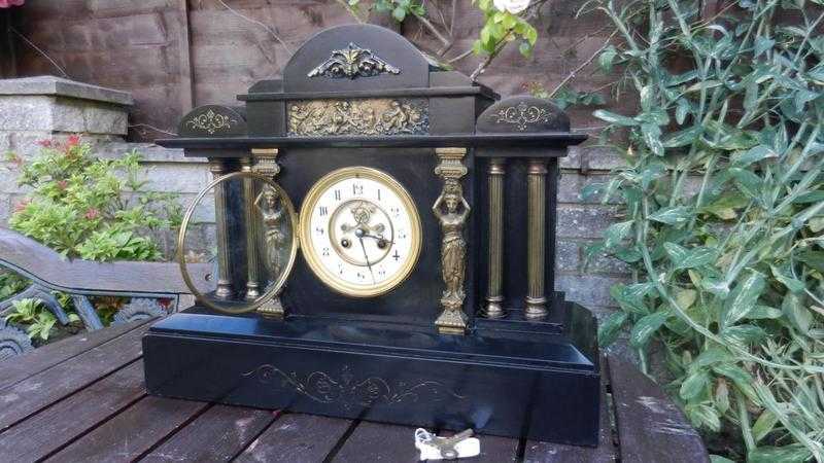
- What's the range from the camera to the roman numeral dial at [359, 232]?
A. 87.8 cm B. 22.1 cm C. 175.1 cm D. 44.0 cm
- A
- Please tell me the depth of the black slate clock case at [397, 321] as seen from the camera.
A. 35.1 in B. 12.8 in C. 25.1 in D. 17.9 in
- A
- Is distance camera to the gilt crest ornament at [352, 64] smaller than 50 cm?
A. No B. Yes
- A
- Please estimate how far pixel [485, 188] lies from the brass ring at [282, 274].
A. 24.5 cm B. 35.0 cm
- A
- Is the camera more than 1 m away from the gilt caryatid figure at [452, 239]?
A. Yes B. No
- B
